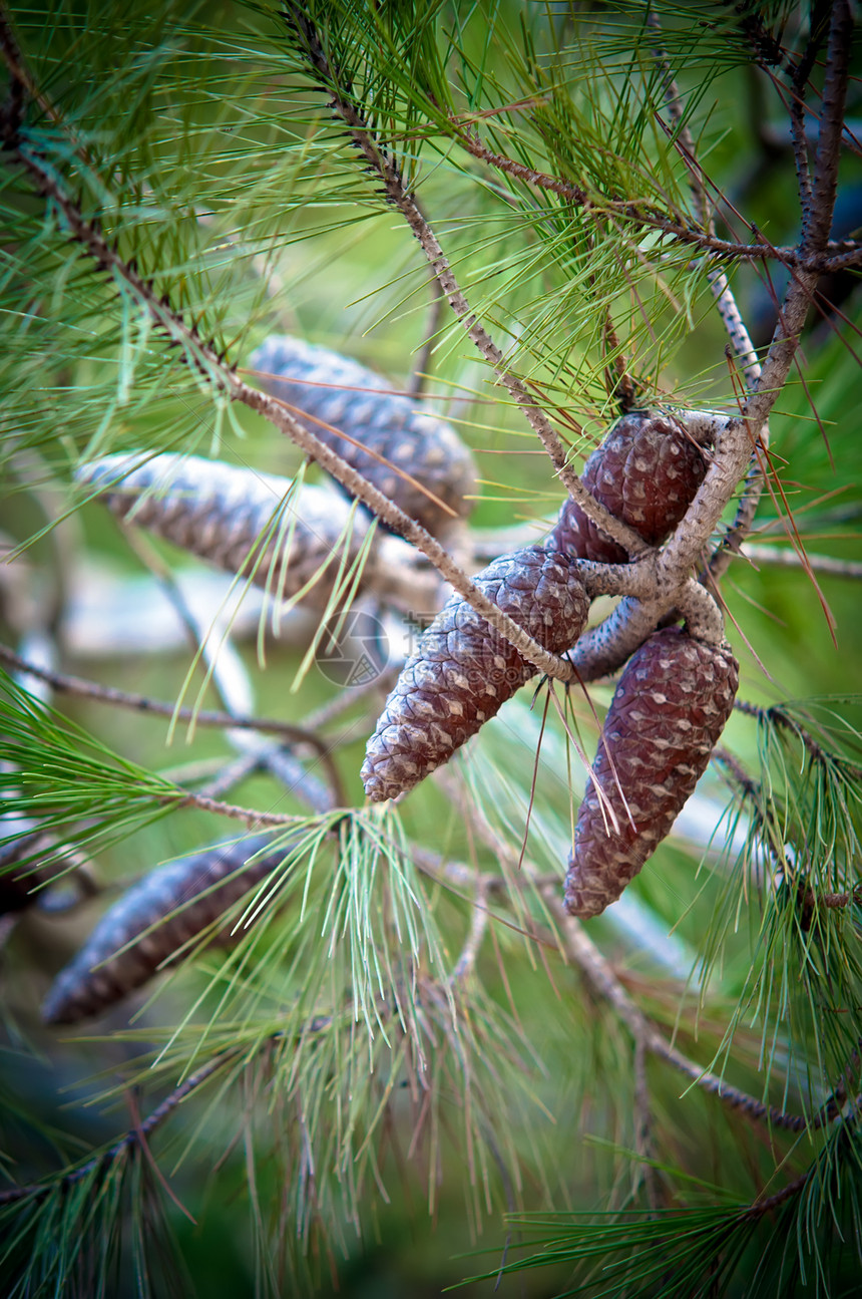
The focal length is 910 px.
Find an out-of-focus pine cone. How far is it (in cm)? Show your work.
Pixel: (234, 518)
Opposite edges: (80, 467), (372, 564)
Size in pixels = sqrt((372 - 80)**2 + (564 - 467)**2) = 308 px
True size ~ 9.0 cm
Depth = focal length * true size / size in pixels = 910 * 9.0 / 308 = 26.6 cm
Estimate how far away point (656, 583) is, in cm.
17.3
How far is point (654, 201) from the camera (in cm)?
17.4
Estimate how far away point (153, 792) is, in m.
0.20
